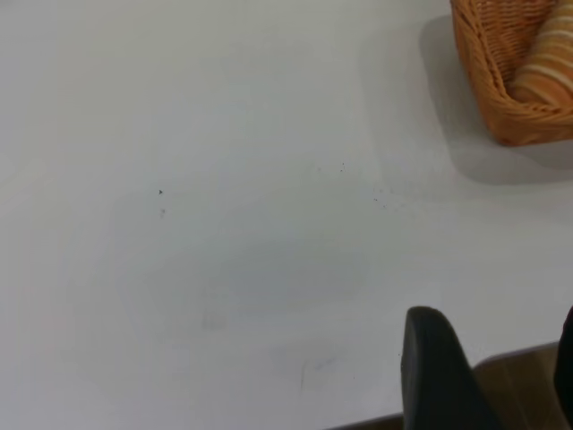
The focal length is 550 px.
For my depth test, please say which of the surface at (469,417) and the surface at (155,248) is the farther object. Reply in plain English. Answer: Of the surface at (469,417) and the surface at (155,248), the one farther from the camera is the surface at (155,248).
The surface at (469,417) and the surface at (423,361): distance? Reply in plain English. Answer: The vector from the surface at (469,417) to the surface at (423,361) has a length of 1.7 centimeters.
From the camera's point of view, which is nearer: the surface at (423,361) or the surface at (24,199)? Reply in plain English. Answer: Weighing the surface at (423,361) against the surface at (24,199) for camera distance, the nearer is the surface at (423,361).
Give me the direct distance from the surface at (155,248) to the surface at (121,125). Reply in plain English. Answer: The segment joining the surface at (155,248) and the surface at (121,125) has a length of 13.8 centimeters.
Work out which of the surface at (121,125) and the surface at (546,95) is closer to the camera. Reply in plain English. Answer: The nearer to the camera, of the surface at (121,125) and the surface at (546,95), is the surface at (546,95).
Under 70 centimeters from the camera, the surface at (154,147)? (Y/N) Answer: Y
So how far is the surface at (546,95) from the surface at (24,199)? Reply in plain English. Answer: A straight line from the surface at (546,95) to the surface at (24,199) would be 45.6 centimeters long.
